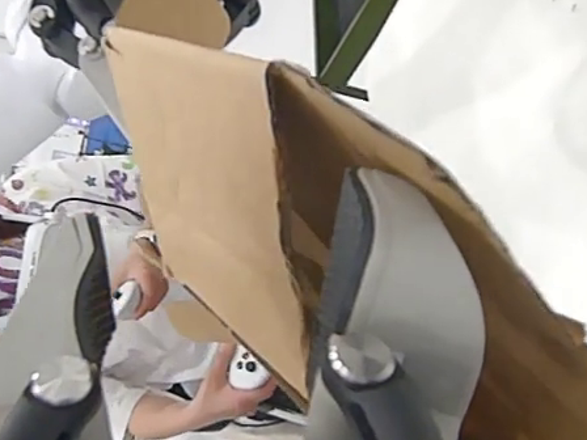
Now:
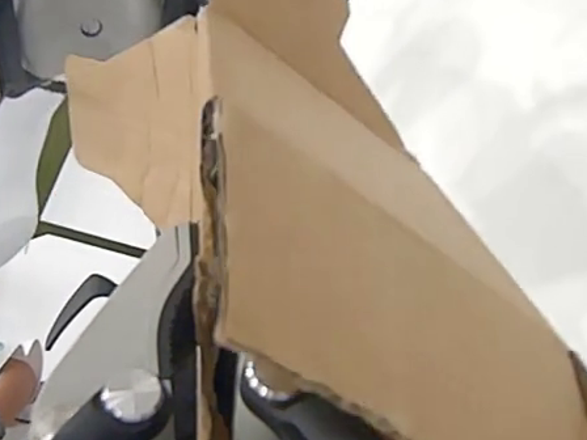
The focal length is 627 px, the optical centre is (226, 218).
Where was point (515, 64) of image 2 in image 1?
out of view
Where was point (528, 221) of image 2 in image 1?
out of view
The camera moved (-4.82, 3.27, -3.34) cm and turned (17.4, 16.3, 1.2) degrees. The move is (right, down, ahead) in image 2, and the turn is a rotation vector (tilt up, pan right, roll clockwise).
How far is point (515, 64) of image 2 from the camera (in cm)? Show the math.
Same point in image 1: out of view, so can't triangulate
Depth ≈ 40.2 cm
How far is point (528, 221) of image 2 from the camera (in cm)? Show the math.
Same point in image 1: out of view, so can't triangulate
Depth ≈ 36.9 cm
